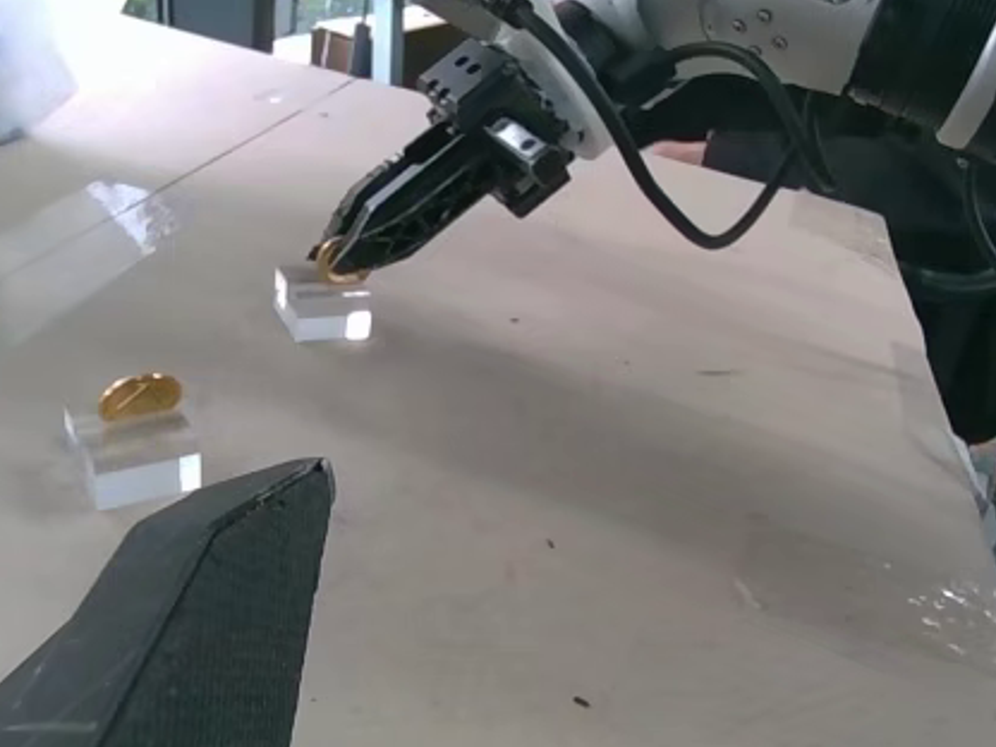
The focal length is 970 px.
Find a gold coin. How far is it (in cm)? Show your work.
Pixel: (142, 396)
Edge pixels: (102, 401), (180, 389)
Apparent size = √((180 − 102)² + (401 − 389)²) = 79 px
True size ≈ 2.2 cm
Depth = focal length × true size ÷ apparent size = 970 × 2.2 ÷ 79 = 27.0 cm
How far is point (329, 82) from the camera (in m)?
0.68
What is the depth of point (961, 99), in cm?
32.7
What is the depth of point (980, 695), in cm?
27.2
